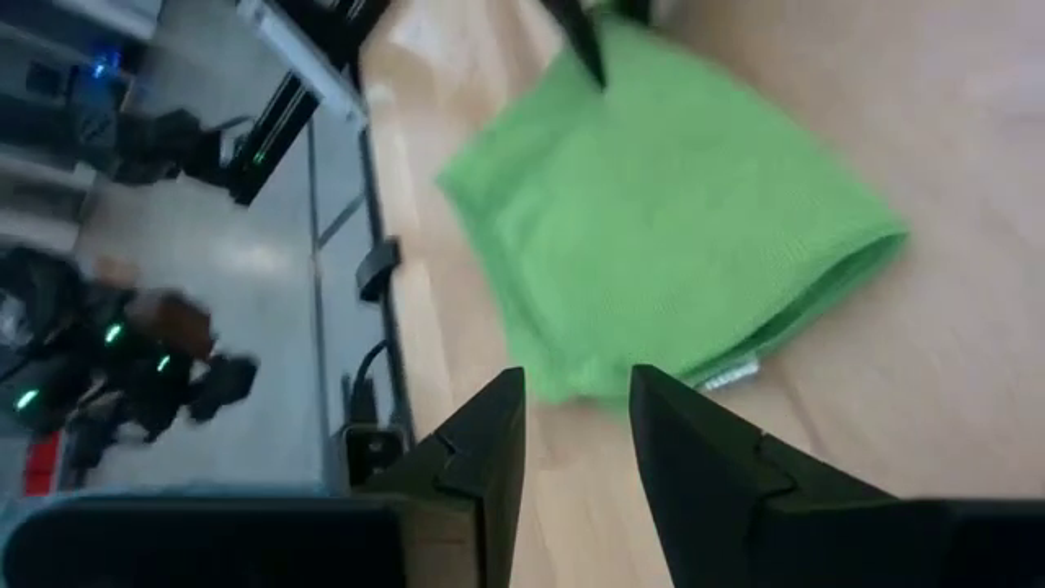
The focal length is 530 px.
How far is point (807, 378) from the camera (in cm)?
19.6
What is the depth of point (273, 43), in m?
0.486
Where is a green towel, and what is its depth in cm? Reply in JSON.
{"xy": [673, 227], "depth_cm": 23.5}
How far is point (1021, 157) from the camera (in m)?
0.165
